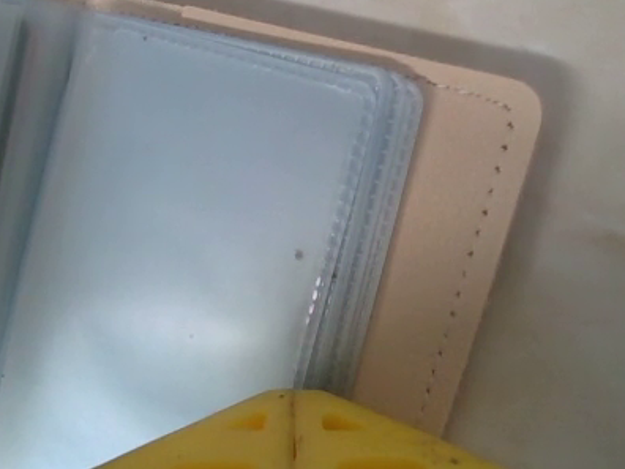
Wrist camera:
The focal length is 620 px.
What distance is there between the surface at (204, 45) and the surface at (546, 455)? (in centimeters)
I'd say 7.7 cm.

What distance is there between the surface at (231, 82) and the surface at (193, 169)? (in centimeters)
I'd say 1.5 cm.

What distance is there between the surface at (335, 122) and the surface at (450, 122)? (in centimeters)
I'd say 1.7 cm.

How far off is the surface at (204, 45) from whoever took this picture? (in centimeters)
The depth is 9.4 cm.

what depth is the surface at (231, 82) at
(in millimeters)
That's 91 mm.

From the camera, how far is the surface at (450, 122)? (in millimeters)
The depth is 90 mm.

